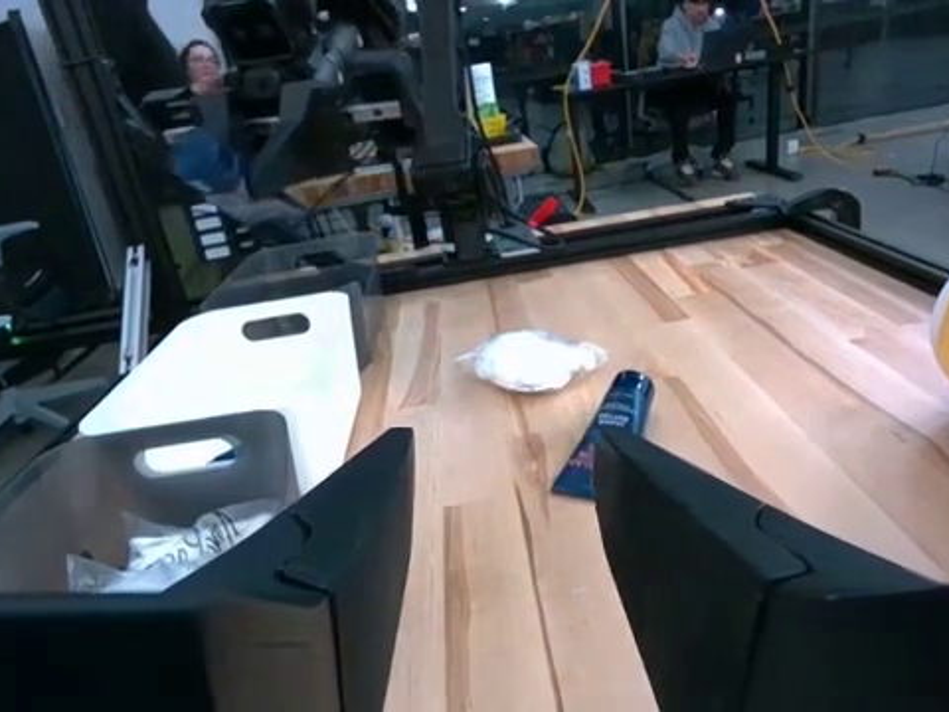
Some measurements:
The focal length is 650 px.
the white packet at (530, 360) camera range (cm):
50.0
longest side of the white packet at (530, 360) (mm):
125
